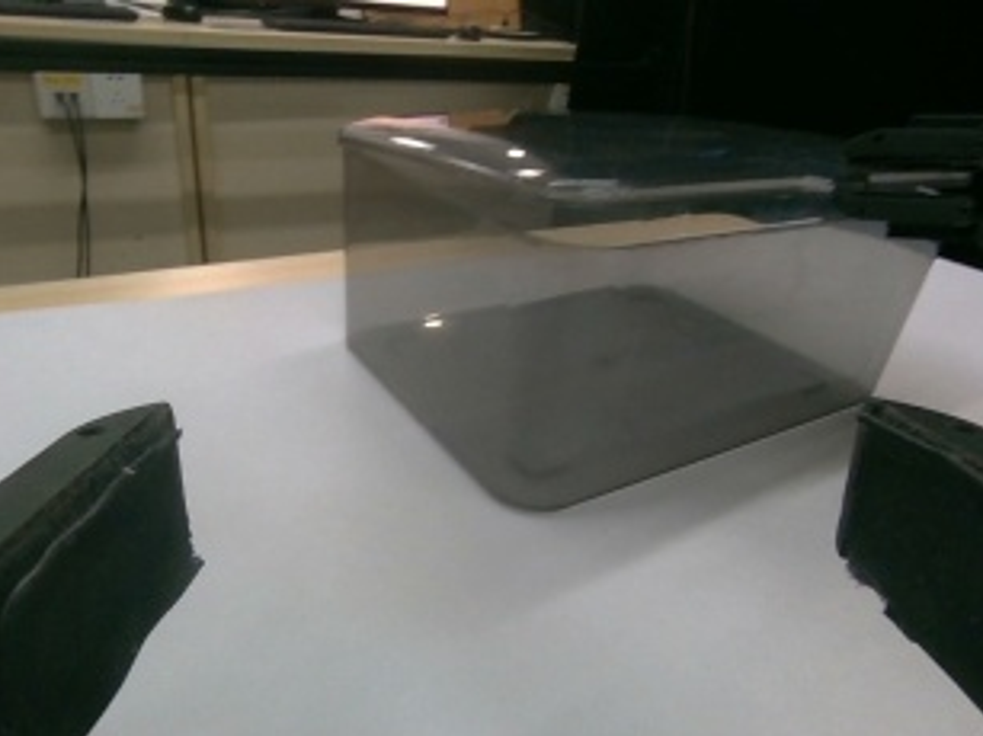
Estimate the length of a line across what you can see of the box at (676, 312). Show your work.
Real size ~ 25.1 cm
Endpoints: (347, 312), (907, 312)
Apparent size = 907 - 347 = 560 px
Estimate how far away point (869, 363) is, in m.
0.315
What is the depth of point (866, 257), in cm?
27.0
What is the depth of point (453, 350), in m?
0.253
